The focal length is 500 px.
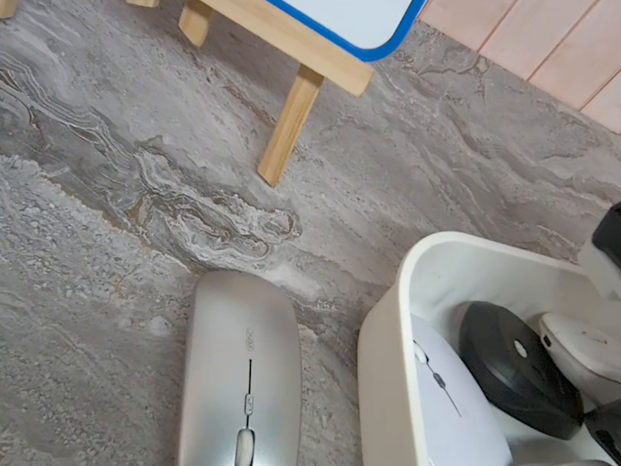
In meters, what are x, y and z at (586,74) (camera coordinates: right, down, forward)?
(0.286, -0.152, 0.546)

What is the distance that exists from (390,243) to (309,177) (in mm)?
67

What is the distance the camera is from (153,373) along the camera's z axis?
228mm

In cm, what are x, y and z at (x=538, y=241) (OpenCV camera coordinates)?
(17.9, 0.8, 40.4)

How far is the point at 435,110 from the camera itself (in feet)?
1.423

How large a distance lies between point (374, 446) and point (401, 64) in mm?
316

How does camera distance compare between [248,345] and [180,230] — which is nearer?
[248,345]

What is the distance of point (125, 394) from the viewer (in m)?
0.217

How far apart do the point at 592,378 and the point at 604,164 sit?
320 millimetres

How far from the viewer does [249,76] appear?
356 mm

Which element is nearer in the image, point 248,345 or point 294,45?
point 248,345

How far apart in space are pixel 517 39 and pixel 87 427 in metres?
0.513

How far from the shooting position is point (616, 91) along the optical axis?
0.556m

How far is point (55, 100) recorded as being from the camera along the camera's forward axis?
279 millimetres

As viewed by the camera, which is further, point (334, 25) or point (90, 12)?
point (90, 12)

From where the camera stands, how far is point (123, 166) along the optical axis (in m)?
0.277

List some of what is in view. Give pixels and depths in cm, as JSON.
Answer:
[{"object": "flat white mouse", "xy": [460, 434], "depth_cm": 25.0}, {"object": "silver mouse", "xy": [242, 392], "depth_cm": 21.6}]

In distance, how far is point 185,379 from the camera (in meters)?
0.215
